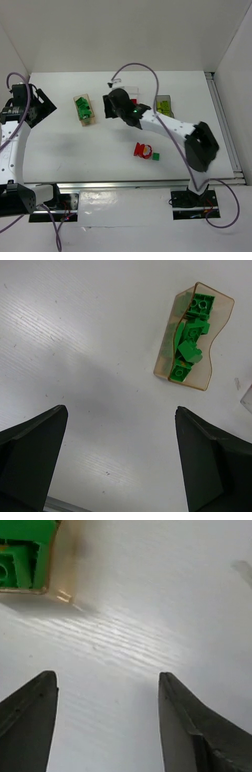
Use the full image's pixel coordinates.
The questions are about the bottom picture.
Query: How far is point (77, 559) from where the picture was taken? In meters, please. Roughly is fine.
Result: 0.31 m
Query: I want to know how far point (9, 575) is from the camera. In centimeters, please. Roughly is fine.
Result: 28 cm
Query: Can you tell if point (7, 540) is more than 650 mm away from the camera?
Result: No
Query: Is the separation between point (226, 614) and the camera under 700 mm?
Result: Yes
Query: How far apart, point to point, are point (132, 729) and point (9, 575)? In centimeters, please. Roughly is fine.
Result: 15 cm
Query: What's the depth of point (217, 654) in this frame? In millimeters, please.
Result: 290 mm
